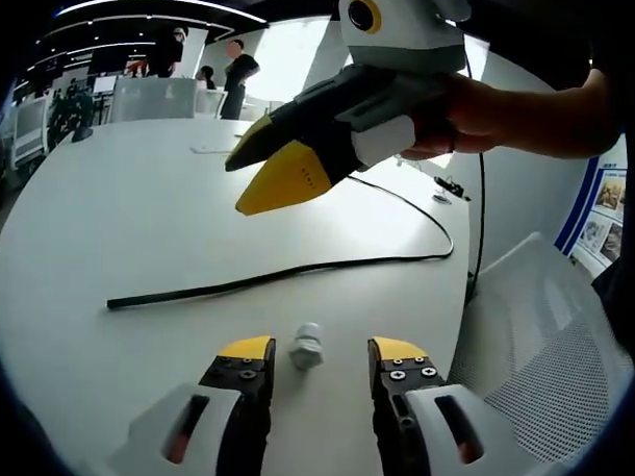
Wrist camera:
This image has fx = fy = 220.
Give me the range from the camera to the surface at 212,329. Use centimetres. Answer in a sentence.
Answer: In camera coordinates, the surface at 212,329 has a depth of 13.6 cm.
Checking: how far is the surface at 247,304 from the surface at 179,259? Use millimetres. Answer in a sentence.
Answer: The segment joining the surface at 247,304 and the surface at 179,259 has a length of 80 mm.
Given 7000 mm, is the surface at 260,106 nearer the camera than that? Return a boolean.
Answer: true
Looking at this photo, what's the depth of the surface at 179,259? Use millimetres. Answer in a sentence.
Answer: Looking through the camera, the surface at 179,259 is about 175 mm away.
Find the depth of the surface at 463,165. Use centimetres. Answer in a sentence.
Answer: In camera coordinates, the surface at 463,165 has a depth of 183.7 cm.
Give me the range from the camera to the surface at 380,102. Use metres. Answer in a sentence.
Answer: The surface at 380,102 has a depth from the camera of 0.097 m.
